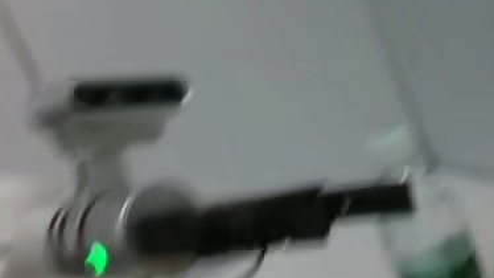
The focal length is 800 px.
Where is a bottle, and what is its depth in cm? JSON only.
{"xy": [428, 244], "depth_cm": 53.2}
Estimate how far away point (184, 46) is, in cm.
91.5
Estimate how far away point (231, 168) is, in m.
0.94
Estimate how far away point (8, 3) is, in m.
0.84
